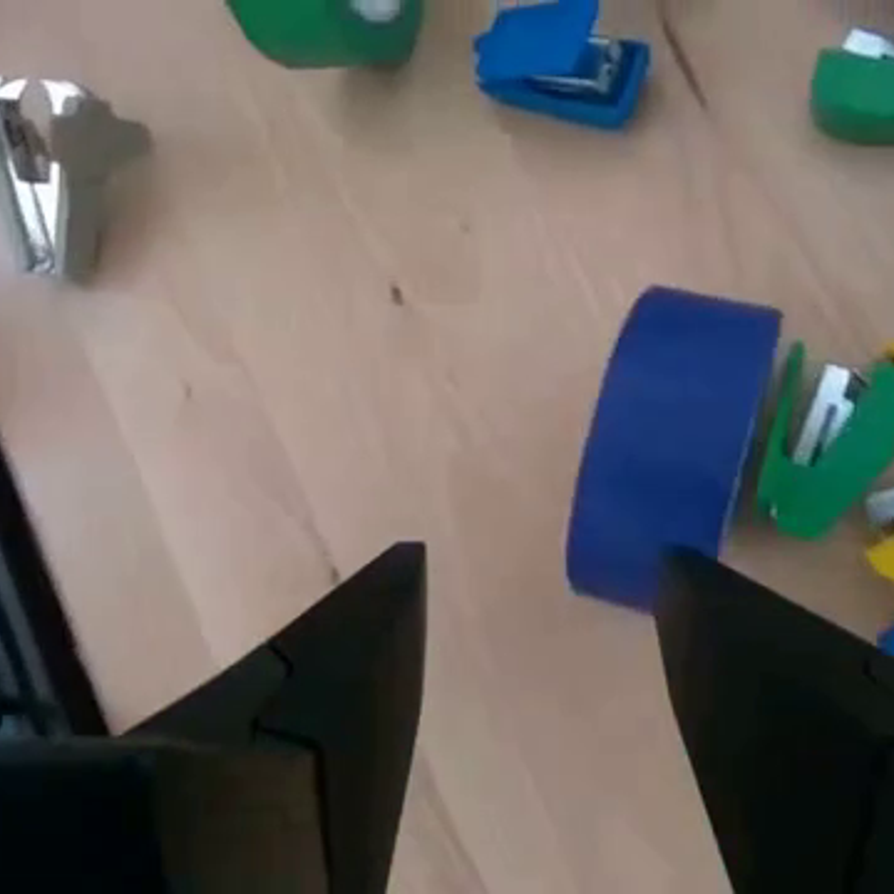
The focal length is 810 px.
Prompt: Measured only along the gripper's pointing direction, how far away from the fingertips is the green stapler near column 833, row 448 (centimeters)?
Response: 5.3 cm

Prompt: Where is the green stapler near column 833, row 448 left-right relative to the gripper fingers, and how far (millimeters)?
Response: right by 60 mm

